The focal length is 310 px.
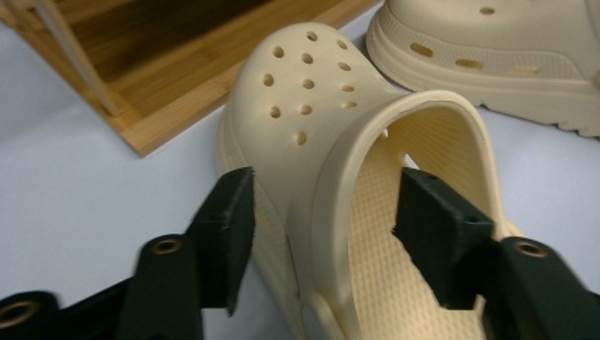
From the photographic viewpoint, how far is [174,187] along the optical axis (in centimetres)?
19.6

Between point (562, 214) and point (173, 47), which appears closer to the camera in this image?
point (562, 214)

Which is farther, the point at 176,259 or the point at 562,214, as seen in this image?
the point at 562,214

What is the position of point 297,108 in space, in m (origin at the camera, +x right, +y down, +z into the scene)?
(-0.001, -0.030, 0.148)

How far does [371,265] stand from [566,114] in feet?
0.65

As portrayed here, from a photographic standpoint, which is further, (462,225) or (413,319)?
(413,319)

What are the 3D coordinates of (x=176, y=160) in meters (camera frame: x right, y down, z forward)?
(-0.083, -0.006, 0.206)

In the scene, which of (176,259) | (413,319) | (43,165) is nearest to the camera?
(176,259)

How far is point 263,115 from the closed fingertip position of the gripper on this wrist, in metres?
0.06

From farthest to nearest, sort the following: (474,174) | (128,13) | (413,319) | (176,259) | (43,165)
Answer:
1. (128,13)
2. (43,165)
3. (413,319)
4. (474,174)
5. (176,259)

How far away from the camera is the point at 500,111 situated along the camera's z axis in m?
0.25

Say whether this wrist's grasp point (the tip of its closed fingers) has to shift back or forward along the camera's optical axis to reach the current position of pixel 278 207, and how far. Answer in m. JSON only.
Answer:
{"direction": "forward", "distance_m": 0.023}

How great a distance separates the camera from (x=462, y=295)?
7.4cm

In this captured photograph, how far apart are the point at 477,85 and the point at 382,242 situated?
15.8cm

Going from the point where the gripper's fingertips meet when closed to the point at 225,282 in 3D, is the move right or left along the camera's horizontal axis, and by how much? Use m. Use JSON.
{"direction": "left", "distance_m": 0.027}

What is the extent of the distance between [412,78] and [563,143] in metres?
0.13

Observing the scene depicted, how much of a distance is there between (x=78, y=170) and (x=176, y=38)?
5.46 inches

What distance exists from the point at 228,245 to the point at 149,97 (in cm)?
19.8

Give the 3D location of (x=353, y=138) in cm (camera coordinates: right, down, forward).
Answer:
(1.6, -1.0, 9.2)

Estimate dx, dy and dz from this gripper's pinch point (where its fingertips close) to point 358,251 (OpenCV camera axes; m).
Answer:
(0.024, 0.039, 0.061)

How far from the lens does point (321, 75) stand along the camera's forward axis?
0.538ft

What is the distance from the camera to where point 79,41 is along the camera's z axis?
0.26m

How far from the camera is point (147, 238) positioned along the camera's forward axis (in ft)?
0.58

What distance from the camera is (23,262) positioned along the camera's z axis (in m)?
0.17

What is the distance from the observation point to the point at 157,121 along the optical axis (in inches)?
8.34

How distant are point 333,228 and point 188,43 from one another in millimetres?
242

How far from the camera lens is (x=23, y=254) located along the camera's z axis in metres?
0.17
